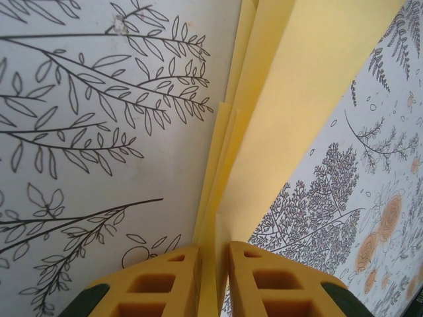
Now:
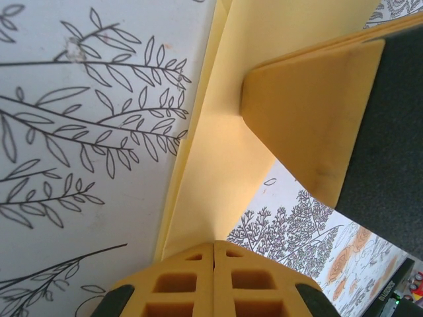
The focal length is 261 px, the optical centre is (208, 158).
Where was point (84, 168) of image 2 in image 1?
[127, 123]
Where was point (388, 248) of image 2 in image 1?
[419, 243]
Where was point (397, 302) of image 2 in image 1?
out of view
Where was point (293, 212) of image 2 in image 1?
[311, 187]
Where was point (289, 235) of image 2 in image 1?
[310, 211]
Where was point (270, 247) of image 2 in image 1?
[293, 221]
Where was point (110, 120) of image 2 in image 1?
[147, 84]
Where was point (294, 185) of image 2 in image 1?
[310, 160]
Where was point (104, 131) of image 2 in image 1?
[143, 93]
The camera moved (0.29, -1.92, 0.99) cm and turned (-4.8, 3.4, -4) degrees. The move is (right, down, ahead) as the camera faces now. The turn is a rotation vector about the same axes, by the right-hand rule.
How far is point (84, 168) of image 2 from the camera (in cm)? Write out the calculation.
In image 1: (127, 123)
Lens distortion: small
With the camera's turn undone = (127, 123) rotated by (4.8, -3.4, 4) degrees = (112, 93)
Disparity in y = 93 - 168 = -75 px
Pixels from centre = 93 - 158 = -65 px
Depth = (focal length * move down - pixels from centre * move ahead) / disparity = (261 * (-1.92) - (-65) * 0.99) / (-75) = (-501.12 - (-64.35)) / (-75) = -436.77 / (-75) = 5.8 cm
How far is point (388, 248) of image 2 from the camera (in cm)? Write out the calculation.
In image 1: (419, 243)
Lens distortion: small
With the camera's turn undone = (419, 243) rotated by (4.8, -3.4, 4) degrees = (385, 229)
Disparity in y = 229 - 248 = -19 px
Pixels from centre = 229 - 158 = 71 px
Depth = (focal length * move down - pixels from centre * move ahead) / disparity = (261 * (-1.92) - 71 * 0.99) / (-19) = (-501.12 - 70.29) / (-19) = -571.41 / (-19) = 30.1 cm
